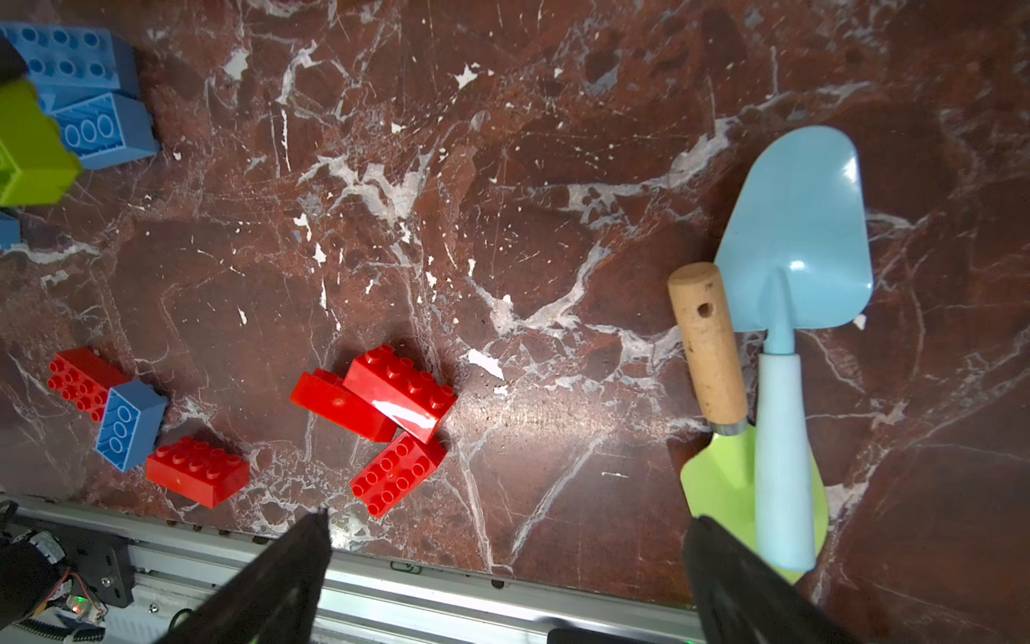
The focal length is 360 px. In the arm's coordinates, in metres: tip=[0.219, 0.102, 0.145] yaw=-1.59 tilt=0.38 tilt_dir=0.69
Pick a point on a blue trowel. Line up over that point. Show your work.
Blue trowel: at (792, 239)
Going straight down, the gripper lands at: (553, 368)
Gap right in the picture ≈ 0.115 m
Gap up in the picture ≈ 0.071 m
Picture right, in the arm's axes = (cos(yaw), sin(yaw)) = (cos(-1.59), sin(-1.59)) = (-0.019, -1.000)
Picture up, in the arm's axes = (-sin(yaw), cos(yaw)) = (1.000, -0.019)
Move = gap right × picture right + gap up × picture up = 0.115 × (-0.019, -1.000) + 0.071 × (1.000, -0.019) = (0.069, -0.116) m
Goal = tip + move = (0.219, 0.102) + (0.069, -0.116) = (0.288, -0.014) m
Length of the move = √(0.069² + (-0.116)²) = 0.135 m
Lined up before the move (within 0.02 m)? 0.135 ≥ 0.02, so no
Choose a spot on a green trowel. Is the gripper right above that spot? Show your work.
Green trowel: at (725, 484)
Going straight down, the gripper lands at: (553, 368)
Gap right in the picture ≈ 0.100 m
Gap up in the picture ≈ -0.057 m
Picture right, in the arm's axes = (cos(yaw), sin(yaw)) = (cos(-1.59), sin(-1.59)) = (-0.019, -1.000)
Picture up, in the arm's axes = (-sin(yaw), cos(yaw)) = (1.000, -0.019)
Move = gap right × picture right + gap up × picture up = 0.100 × (-0.019, -1.000) + (-0.057) × (1.000, -0.019) = (-0.059, -0.099) m
Goal = tip + move = (0.219, 0.102) + (-0.059, -0.099) = (0.160, 0.003) m
Length of the move = √((-0.059)² + (-0.099)²) = 0.115 m
Lined up (within 0.02 m)? 0.115 ≥ 0.02, so no
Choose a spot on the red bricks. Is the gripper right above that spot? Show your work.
Red bricks: at (398, 390)
Going straight down, the gripper lands at: (553, 368)
Gap right in the picture ≈ -0.089 m
Gap up in the picture ≈ -0.010 m
Picture right, in the arm's axes = (cos(yaw), sin(yaw)) = (cos(-1.59), sin(-1.59)) = (-0.019, -1.000)
Picture up, in the arm's axes = (-sin(yaw), cos(yaw)) = (1.000, -0.019)
Move = gap right × picture right + gap up × picture up = -0.089 × (-0.019, -1.000) + (-0.010) × (1.000, -0.019) = (-0.008, 0.089) m
Goal = tip + move = (0.219, 0.102) + (-0.008, 0.089) = (0.211, 0.191) m
Length of the move = √((-0.008)² + 0.089²) = 0.089 m
Lined up (within 0.02 m)? 0.089 ≥ 0.02, so no
